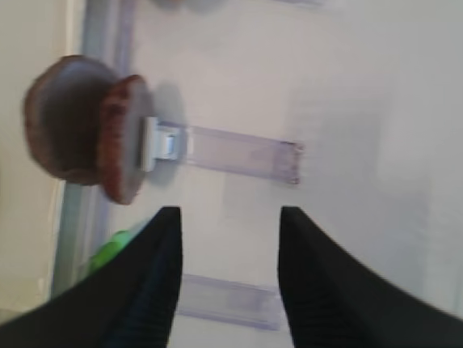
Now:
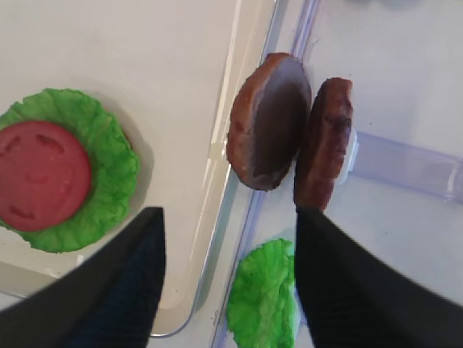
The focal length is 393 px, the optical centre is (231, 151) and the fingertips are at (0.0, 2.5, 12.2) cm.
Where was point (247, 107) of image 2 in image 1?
[30, 104]
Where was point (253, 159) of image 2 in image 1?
[55, 153]
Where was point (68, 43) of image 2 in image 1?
out of view
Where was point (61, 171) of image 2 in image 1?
out of view
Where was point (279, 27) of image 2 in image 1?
[103, 36]
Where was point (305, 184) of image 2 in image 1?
[98, 171]
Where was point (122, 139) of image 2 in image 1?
out of view
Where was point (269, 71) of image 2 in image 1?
[53, 72]
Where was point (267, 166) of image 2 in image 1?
[80, 160]
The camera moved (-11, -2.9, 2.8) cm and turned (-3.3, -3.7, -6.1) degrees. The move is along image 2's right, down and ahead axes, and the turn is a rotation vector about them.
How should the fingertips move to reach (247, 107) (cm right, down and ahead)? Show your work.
In image 1: (30, 104)
Lens distortion: small
Corrected for the turn = (30, 104) rotated by (3.3, 3.7, 6.1) degrees = (66, 63)
Parallax in x = 66 - 247 = -181 px
Pixels from centre = 66 - 231 = -165 px
Depth = (focal length · move right - pixels from centre · move ahead) / parallax = (393 · (-11) - (-165) · 2.8) / (-181) = (-4323 - (-462)) / (-181) = -3861 / (-181) = 21.3 cm
Right of the camera = (x - centre x) · depth / focal length = (247 - 231) · 21.3 / 393 = 0.9 cm
Down from the camera = (y - centre y) · depth / focal length = (107 - 151) · 21.3 / 393 = -2.4 cm
Offset = (right, down, depth) - fingertips = (0.9, -2.4, 21.3) - (0.0, 2.5, 12.2) = (0.9, -4.9, 9.1) cm
Between the fingers? no
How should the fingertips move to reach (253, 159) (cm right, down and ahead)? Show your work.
In image 1: (55, 153)
Lens distortion: small
Corrected for the turn = (55, 153) rotated by (3.3, 3.7, 6.1) degrees = (86, 114)
Parallax in x = 86 - 253 = -167 px
Pixels from centre = 86 - 231 = -145 px
Depth = (focal length · move right - pixels from centre · move ahead) / parallax = (393 · (-11) - (-145) · 2.8) / (-167) = (-4323 - (-406)) / (-167) = -3917 / (-167) = 23.5 cm
Right of the camera = (x - centre x) · depth / focal length = (253 - 231) · 23.5 / 393 = 1.3 cm
Down from the camera = (y - centre y) · depth / focal length = (159 - 151) · 23.5 / 393 = 0.5 cm
Offset = (right, down, depth) - fingertips = (1.3, 0.5, 23.5) - (0.0, 2.5, 12.2) = (1.3, -2.0, 11.3) cm
Between the fingers? no
